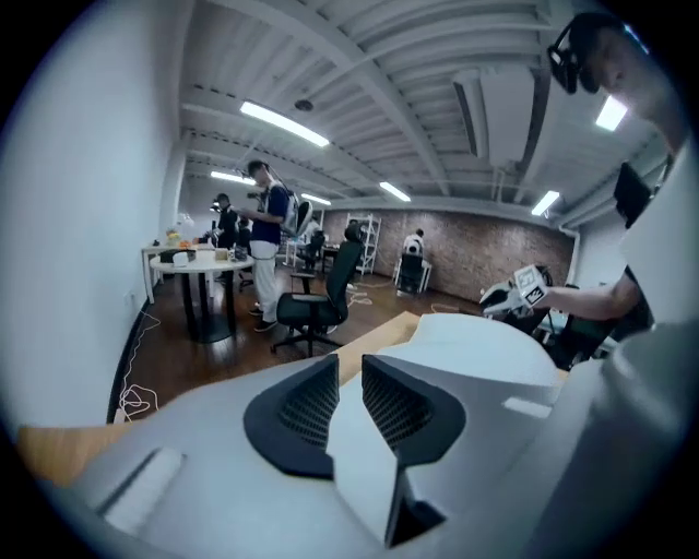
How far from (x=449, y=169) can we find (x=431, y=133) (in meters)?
1.287

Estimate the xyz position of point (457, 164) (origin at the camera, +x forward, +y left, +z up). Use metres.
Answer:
(2.610, -2.214, 2.290)

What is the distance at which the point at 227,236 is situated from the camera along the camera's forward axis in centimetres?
243.4

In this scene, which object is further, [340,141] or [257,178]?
[340,141]

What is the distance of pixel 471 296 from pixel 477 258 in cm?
106.0

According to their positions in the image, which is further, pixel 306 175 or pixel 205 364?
pixel 306 175

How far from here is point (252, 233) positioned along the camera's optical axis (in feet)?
4.775

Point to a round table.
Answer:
(202, 268)

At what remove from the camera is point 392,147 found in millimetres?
2720

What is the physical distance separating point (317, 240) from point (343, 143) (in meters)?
2.283

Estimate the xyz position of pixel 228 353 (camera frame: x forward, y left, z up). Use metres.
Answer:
(1.169, 1.035, -0.668)

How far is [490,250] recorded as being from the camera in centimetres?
351.0

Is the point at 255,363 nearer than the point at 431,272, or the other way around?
the point at 255,363

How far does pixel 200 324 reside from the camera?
1.406m

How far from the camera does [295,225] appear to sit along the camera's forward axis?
5.244 ft

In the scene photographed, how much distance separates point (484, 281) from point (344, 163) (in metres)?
4.591

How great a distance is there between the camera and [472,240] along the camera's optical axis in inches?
150.09

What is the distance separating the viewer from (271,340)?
4.894 ft
